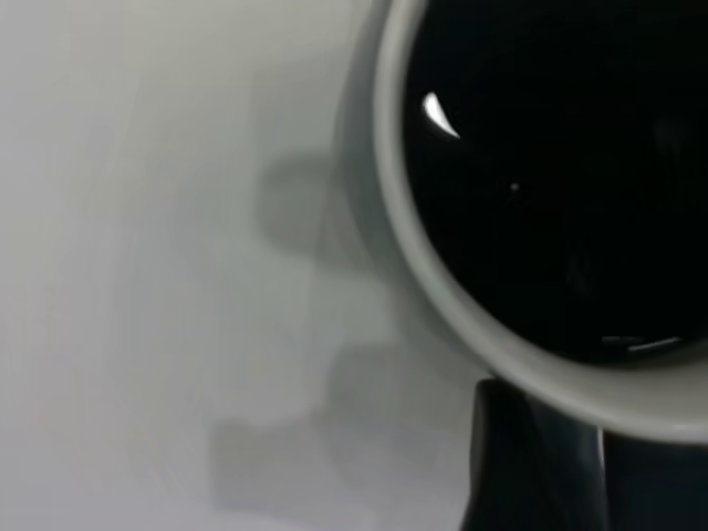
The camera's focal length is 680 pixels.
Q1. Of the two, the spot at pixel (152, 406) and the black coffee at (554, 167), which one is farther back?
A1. The spot at pixel (152, 406).

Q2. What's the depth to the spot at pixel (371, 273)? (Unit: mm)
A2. 193 mm.

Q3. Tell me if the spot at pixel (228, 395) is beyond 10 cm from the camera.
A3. Yes.

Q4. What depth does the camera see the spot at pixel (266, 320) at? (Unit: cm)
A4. 19.7 cm.

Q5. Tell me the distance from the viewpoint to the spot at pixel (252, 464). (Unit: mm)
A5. 202 mm.

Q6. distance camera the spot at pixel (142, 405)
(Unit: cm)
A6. 20.2 cm.

